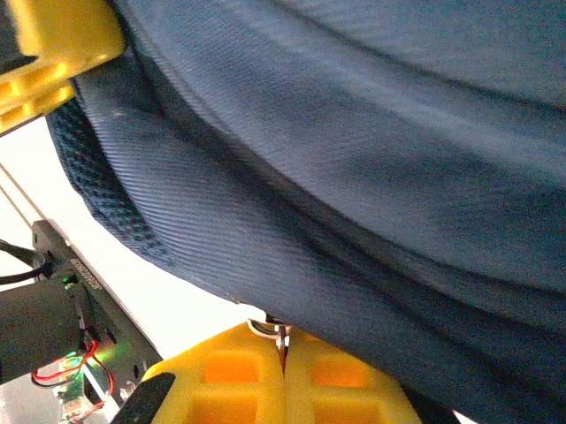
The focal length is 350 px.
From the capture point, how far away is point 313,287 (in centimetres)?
6.7

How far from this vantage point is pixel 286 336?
0.078 m

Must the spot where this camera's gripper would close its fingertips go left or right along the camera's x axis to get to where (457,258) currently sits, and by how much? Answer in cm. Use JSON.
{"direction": "right", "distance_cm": 3.2}

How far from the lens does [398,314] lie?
65 mm

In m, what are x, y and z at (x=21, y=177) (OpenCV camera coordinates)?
(-0.266, -0.036, 0.352)

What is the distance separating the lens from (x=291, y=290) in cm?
6.8

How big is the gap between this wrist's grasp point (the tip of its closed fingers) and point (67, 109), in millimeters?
107

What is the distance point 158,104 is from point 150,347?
0.185m

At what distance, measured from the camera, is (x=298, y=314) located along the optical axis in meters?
0.069

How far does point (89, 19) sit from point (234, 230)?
8.2 cm

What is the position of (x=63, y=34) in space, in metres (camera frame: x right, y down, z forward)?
(-0.058, -0.048, 0.092)

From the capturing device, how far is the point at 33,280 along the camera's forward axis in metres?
0.331

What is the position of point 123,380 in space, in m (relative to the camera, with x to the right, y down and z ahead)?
(-0.115, 0.123, 0.252)

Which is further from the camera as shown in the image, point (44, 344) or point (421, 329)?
point (44, 344)

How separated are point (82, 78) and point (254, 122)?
6.3 cm

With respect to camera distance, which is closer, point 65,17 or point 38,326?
point 65,17

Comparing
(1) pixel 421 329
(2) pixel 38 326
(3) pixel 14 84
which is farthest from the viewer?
(2) pixel 38 326

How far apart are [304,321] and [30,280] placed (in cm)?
35.8

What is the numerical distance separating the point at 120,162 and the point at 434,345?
0.083m

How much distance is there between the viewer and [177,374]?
0.207 ft

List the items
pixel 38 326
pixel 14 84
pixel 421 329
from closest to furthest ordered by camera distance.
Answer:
1. pixel 421 329
2. pixel 14 84
3. pixel 38 326

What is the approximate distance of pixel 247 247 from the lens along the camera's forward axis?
0.071 metres

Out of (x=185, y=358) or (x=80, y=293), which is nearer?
(x=185, y=358)

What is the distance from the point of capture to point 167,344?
218mm

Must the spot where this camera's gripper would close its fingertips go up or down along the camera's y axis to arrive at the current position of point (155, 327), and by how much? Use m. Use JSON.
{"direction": "down", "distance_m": 0.041}

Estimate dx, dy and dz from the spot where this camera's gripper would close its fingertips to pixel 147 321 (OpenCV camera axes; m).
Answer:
(-0.091, 0.039, 0.136)
